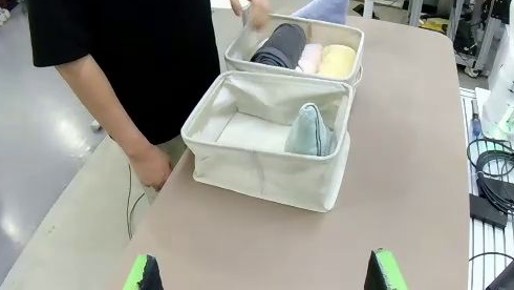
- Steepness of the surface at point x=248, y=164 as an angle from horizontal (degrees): 86°
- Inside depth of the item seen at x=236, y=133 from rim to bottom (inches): 4.9 in
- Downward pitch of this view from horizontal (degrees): 46°
